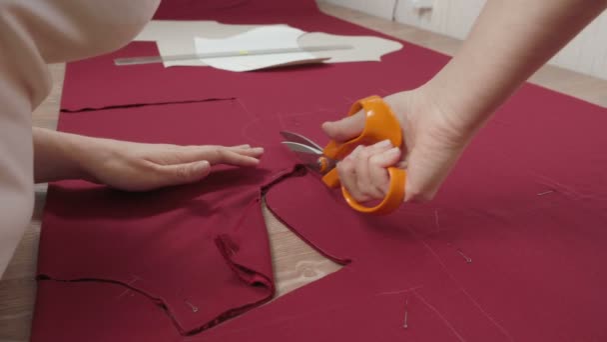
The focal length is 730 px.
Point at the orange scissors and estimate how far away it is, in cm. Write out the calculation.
Location: (339, 151)
Opposite edges: (283, 142), (405, 171)
Size in pixels = sqrt((405 - 283)**2 + (171 - 142)**2) = 125 px
True size ~ 15.0 cm
Distance = focal length * true size / size in pixels = 730 * 15.0 / 125 = 87.6 cm
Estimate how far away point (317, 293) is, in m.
0.748
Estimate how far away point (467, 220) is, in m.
0.872
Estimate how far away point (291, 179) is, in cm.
94.3
